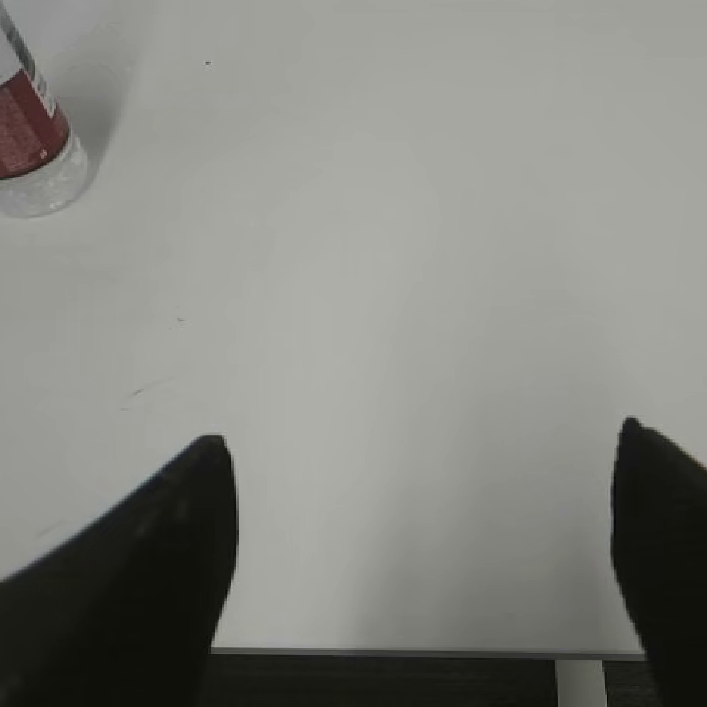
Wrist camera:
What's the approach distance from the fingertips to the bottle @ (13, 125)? 29.8 cm
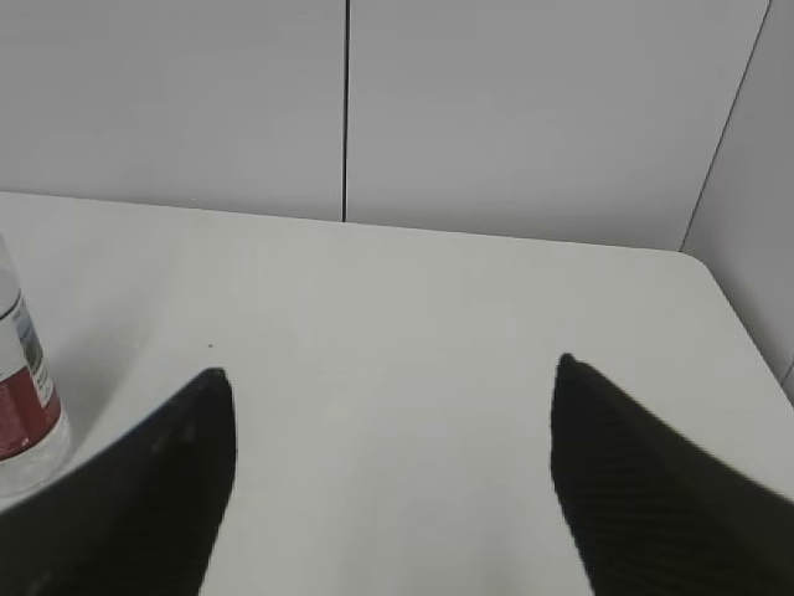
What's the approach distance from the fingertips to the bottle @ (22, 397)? 18.2 cm
